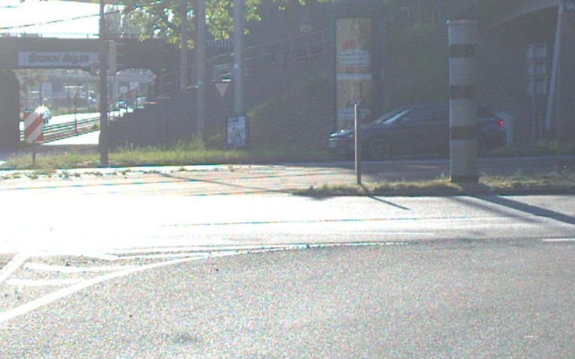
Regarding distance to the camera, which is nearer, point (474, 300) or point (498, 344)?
point (498, 344)

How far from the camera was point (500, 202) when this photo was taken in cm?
3110

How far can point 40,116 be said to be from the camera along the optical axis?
2292 inches

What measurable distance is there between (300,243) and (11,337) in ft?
29.4

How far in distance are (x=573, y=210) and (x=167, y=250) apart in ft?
28.0

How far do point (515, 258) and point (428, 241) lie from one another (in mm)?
2264

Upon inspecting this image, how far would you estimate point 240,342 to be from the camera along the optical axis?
14211 millimetres

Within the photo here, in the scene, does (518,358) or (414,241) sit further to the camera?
(414,241)

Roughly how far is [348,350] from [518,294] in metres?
4.25

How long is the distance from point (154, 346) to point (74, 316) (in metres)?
1.88

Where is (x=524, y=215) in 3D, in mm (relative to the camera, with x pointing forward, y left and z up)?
(28238, -2926, -439)

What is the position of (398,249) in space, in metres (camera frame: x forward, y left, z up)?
(22.52, -1.09, -0.68)

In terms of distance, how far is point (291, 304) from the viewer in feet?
55.1

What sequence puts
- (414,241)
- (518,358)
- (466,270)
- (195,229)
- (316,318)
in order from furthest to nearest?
1. (195,229)
2. (414,241)
3. (466,270)
4. (316,318)
5. (518,358)

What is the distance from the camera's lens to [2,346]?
13986 millimetres

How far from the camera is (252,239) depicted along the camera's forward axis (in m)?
23.7

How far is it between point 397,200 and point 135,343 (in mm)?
17464

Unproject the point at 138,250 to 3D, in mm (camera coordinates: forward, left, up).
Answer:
(22025, 1444, -682)

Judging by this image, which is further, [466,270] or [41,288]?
[466,270]

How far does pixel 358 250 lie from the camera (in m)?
22.2

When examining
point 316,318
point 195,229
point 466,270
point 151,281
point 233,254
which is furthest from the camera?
point 195,229

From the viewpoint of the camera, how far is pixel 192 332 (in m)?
14.9

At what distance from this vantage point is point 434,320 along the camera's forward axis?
51.2ft
